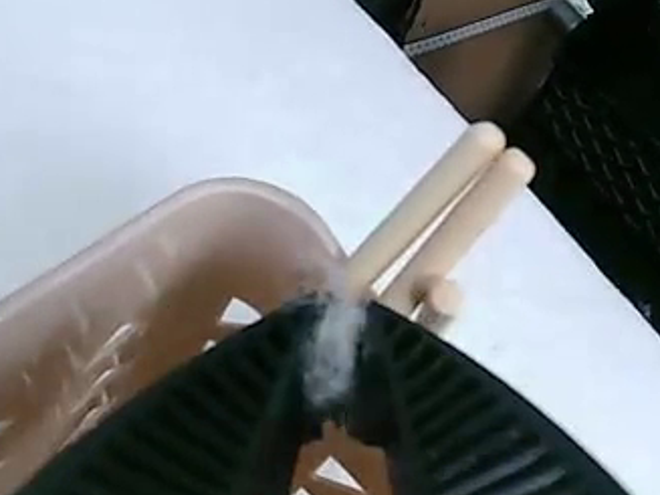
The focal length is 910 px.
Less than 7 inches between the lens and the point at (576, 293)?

No

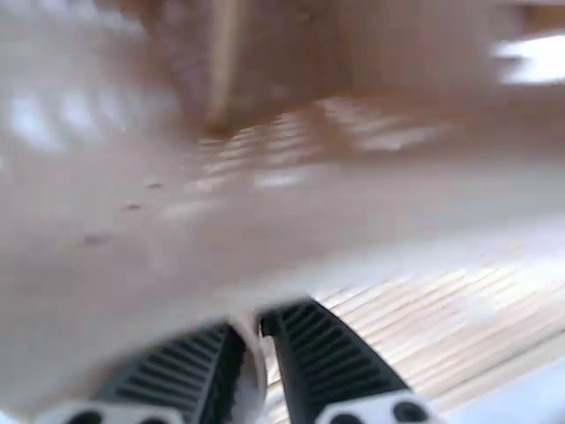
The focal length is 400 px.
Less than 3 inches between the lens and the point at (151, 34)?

No

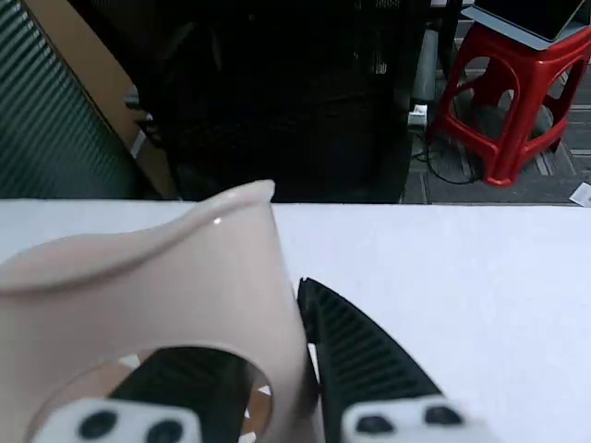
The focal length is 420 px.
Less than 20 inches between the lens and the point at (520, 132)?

No

